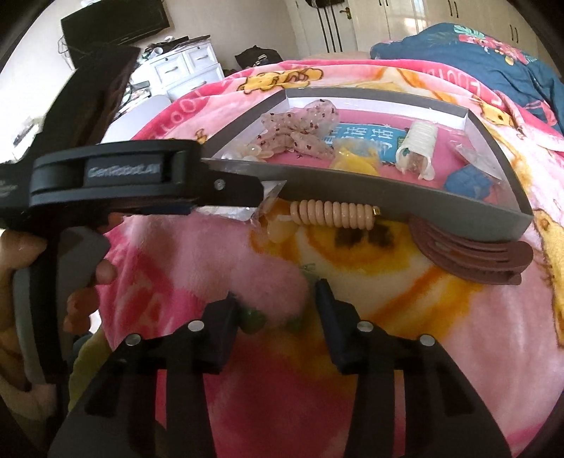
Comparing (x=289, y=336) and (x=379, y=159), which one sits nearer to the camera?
(x=289, y=336)

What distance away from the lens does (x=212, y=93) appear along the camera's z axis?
0.455 metres

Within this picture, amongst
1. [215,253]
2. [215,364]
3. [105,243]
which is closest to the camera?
[215,364]

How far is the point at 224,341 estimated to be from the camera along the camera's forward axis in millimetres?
73

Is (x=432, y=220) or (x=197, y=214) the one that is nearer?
(x=432, y=220)

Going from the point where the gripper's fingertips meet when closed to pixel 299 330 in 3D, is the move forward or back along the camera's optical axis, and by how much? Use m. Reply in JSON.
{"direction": "back", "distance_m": 0.020}

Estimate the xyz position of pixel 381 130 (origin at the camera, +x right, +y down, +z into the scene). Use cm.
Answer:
(12.3, -12.3, 22.1)

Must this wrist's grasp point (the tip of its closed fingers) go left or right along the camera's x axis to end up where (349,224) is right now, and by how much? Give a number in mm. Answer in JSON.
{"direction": "right", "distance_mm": 45}

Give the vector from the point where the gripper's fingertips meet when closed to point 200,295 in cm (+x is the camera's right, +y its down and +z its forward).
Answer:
(-5.5, 0.6, 0.4)

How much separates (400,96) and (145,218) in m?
0.373

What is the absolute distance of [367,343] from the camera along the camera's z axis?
68mm

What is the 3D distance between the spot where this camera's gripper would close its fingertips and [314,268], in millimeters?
25

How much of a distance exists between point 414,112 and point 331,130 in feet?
0.531

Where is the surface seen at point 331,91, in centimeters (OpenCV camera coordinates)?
(8.0, -21.9, 28.0)

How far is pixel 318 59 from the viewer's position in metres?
0.895

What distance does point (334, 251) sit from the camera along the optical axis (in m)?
0.139

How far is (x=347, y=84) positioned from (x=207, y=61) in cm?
130.0

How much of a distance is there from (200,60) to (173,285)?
5.213ft

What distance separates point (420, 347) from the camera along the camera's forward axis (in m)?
0.060

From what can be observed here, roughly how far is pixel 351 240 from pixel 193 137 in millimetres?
351

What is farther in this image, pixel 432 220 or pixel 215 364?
pixel 432 220

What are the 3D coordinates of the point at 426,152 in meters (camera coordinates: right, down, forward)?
(0.112, -0.060, 0.130)

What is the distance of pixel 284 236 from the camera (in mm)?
155

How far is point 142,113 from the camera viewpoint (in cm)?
87.0

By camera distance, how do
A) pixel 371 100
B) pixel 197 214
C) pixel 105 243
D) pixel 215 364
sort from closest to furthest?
pixel 215 364
pixel 105 243
pixel 197 214
pixel 371 100

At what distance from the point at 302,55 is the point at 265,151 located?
3.557 meters

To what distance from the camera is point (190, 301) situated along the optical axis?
13.0 cm
